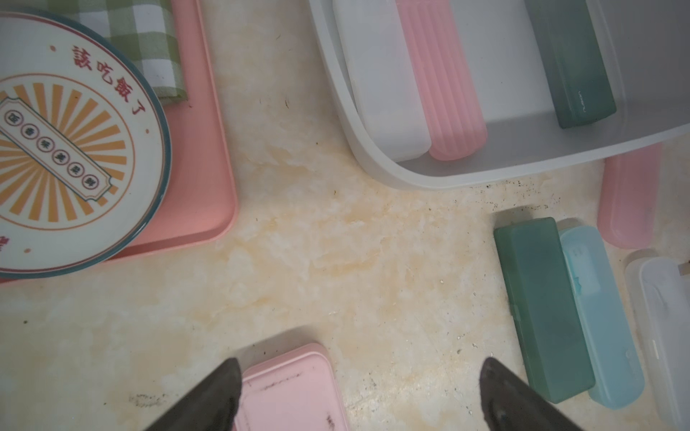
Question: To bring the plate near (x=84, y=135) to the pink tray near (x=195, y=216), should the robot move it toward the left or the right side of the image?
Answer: Right.

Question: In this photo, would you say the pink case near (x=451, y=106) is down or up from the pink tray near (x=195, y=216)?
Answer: Up.

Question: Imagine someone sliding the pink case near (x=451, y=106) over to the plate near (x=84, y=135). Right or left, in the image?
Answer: Left.

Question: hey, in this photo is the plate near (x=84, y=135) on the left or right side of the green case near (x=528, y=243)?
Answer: Left.

